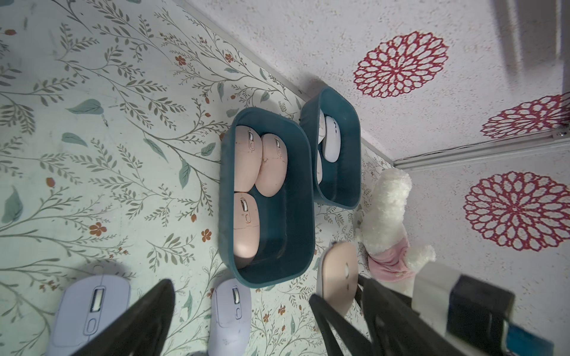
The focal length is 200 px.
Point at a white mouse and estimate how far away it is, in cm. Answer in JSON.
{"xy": [331, 142], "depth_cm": 49.4}
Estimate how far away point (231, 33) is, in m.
0.394
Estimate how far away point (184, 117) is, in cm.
30.4
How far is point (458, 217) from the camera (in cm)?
64.8
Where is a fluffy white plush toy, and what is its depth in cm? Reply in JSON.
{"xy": [396, 261], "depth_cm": 46.8}
